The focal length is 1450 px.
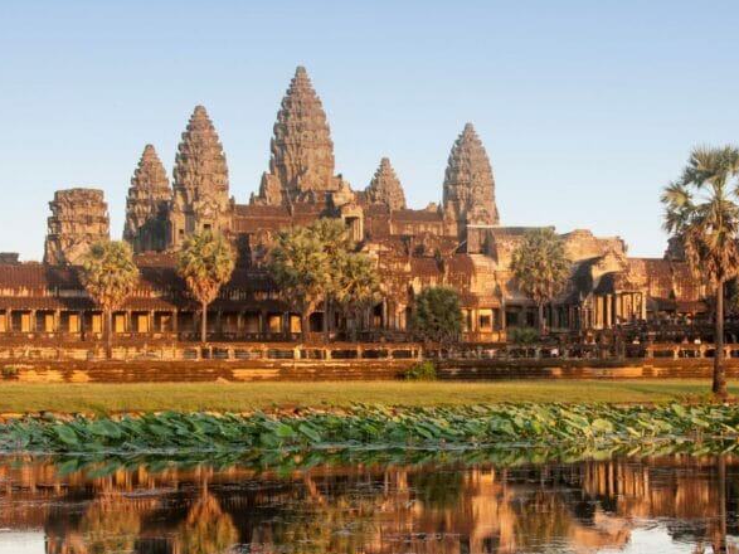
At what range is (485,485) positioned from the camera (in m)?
21.9

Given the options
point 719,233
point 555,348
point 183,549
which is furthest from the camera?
point 555,348

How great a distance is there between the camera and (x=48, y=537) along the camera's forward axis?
56.1 feet

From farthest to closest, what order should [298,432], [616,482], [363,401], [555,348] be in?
[555,348] → [363,401] → [298,432] → [616,482]

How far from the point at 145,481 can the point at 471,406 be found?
17.7 m

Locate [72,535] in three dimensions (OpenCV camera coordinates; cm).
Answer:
(-348, 304, 1714)

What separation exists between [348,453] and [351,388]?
23020 millimetres

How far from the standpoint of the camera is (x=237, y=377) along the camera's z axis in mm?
57850

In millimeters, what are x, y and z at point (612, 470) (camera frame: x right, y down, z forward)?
(4079, 3245, 24178)

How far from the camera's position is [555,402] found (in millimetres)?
41139

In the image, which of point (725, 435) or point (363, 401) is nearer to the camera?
point (725, 435)

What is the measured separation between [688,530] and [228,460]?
11277 mm

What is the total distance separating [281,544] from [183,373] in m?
41.3

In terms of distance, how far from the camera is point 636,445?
2929cm

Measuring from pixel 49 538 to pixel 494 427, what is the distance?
14.7 meters

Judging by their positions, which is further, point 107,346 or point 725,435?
point 107,346

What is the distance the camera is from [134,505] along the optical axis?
777 inches

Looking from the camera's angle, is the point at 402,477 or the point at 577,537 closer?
the point at 577,537

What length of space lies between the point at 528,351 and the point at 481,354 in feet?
7.77

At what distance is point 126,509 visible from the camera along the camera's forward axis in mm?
19336

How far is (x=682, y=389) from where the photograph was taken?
50.0 metres

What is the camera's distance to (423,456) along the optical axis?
26882 millimetres

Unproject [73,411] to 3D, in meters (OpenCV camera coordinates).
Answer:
(-7.92, 3.60, 39.24)
